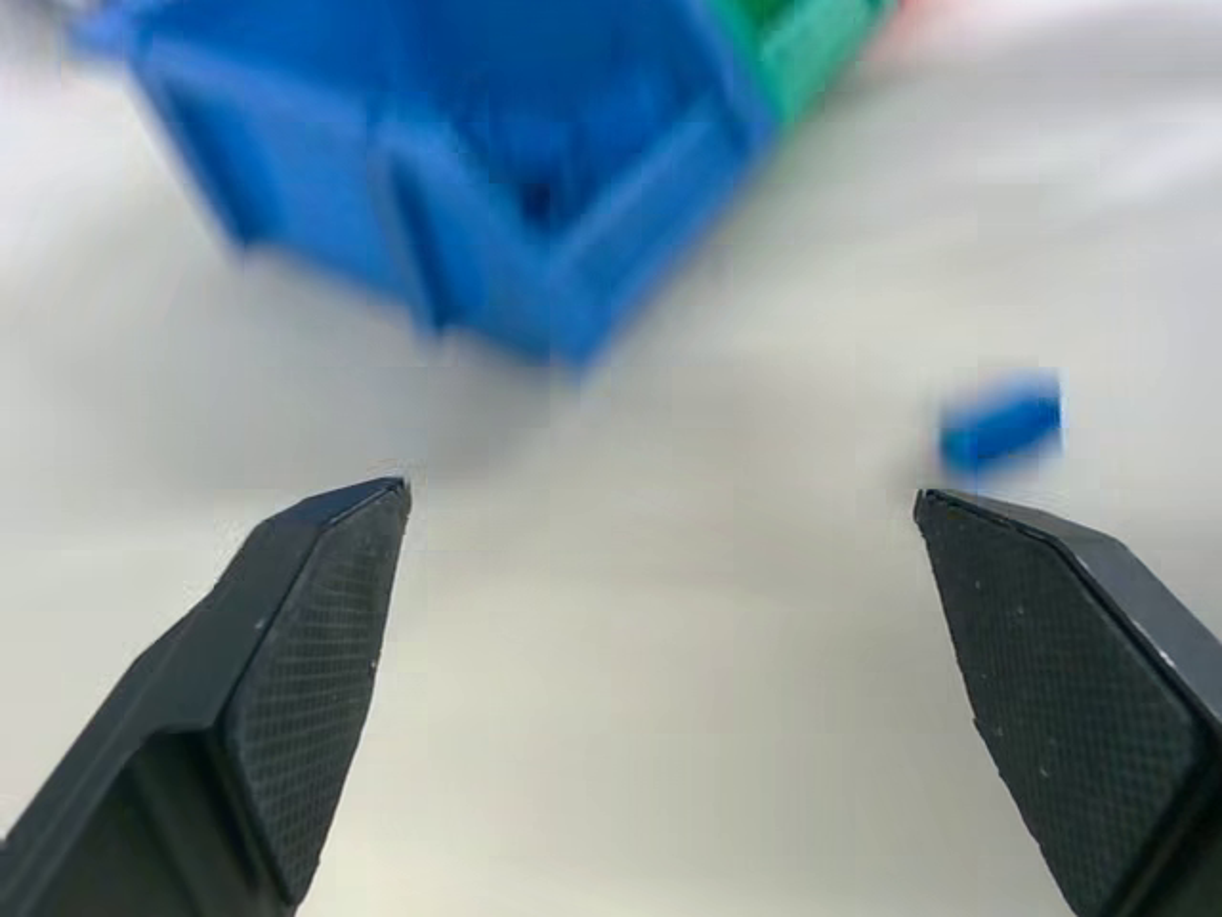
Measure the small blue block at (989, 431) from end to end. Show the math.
Actual size ≈ 3.3 cm
Edge pixels: (941, 452), (1060, 401)
Size in the image = sqrt((1060 - 941)^2 + (452 - 401)^2) = 129 px
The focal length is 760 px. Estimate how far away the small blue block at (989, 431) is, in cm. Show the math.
Depth = focal length * actual size / size in the image = 760 * 3.3 / 129 = 19.4 cm
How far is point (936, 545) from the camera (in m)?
0.097
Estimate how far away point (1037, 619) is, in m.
0.074
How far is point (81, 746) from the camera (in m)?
0.056
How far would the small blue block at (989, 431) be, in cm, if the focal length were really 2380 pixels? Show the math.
Depth = focal length * actual size / size in the image = 2380 * 3.3 / 129 = 60.9 cm
